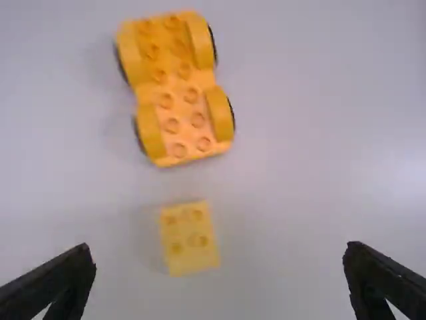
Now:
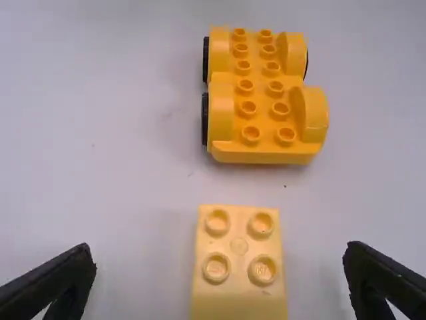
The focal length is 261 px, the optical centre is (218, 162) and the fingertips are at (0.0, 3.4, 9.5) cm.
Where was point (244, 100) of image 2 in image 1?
[168, 116]
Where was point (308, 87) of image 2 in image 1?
[216, 90]
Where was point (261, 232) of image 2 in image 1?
[198, 220]
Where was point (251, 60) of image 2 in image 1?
[164, 63]
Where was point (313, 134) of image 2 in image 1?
[224, 136]
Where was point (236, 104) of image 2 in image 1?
[162, 121]
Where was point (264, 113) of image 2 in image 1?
[186, 123]
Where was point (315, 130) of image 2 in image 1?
[224, 134]
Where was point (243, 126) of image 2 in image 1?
[172, 141]
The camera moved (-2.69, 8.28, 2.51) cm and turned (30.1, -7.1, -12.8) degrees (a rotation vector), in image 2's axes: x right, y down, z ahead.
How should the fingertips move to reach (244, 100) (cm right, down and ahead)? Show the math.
Match in image 1: (168, 116)
Lens distortion: small
Without the rotation = (168, 116) rotated by (-30.1, 7.1, 12.8) degrees = (196, 249)
Shift in y = 249 - 100 = 149 px
Pixels from centre = 249 - 162 = 87 px
Depth = (focal length * move down - pixels from centre * move ahead) / shift = (261 * 8.28 - 87 * 2.51) / 149 = (2161.08 - 218.37) / 149 = 1942.71 / 149 = 13.0 cm
Right of the camera = (x - centre x) * depth / focal length = (244 - 218) * 13.0 / 261 = 1.3 cm
Down from the camera = (y - centre y) * depth / focal length = (100 - 162) * 13.0 / 261 = -3.1 cm
Offset = (right, down, depth) - fingertips = (1.3, -3.1, 13.0) - (0.0, 3.4, 9.5) = (1.3, -6.5, 3.5) cm
Would closing now pinch that exact spot? no
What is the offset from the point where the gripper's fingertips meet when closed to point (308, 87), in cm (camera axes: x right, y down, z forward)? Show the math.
Match in image 1: (216, 90)
Lens distortion: small
Without the rotation = (216, 90) rotated by (-30.1, 7.1, 12.8) degrees = (249, 235)
Shift in y = 235 - 87 = 148 px
Pixels from centre = 235 - 162 = 73 px
Depth = (focal length * move down - pixels from centre * move ahead) / shift = (261 * 8.28 - 73 * 2.51) / 148 = (2161.08 - 183.23) / 148 = 1977.85 / 148 = 13.4 cm
Right of the camera = (x - centre x) * depth / focal length = (308 - 218) * 13.4 / 261 = 4.6 cm
Down from the camera = (y - centre y) * depth / focal length = (87 - 162) * 13.4 / 261 = -3.9 cm
Offset = (right, down, depth) - fingertips = (4.6, -3.9, 13.4) - (0.0, 3.4, 9.5) = (4.6, -7.3, 3.9) cm
Would closing now pinch that exact spot? no
